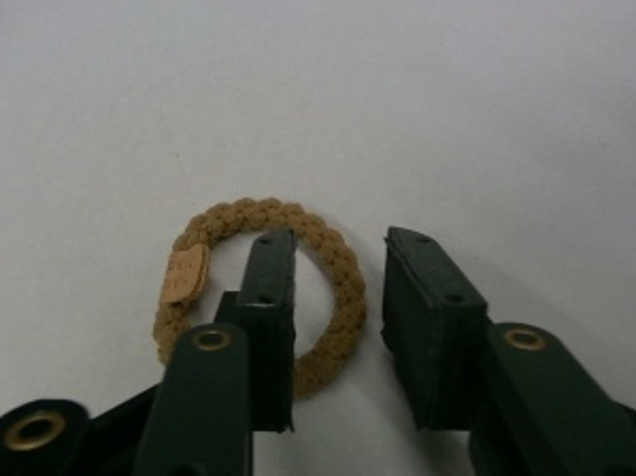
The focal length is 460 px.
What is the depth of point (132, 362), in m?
0.118
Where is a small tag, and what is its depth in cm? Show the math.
Pixel: (188, 262)
Edge pixels: (179, 303), (193, 245)
Span in the image = √((193 - 179)² + (303 - 245)²) = 60 px
True span ≈ 1.6 cm
Depth = focal length × true span / span in the image = 460 × 1.6 / 60 = 12.3 cm
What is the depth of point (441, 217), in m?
0.125
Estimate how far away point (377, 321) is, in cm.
11.4
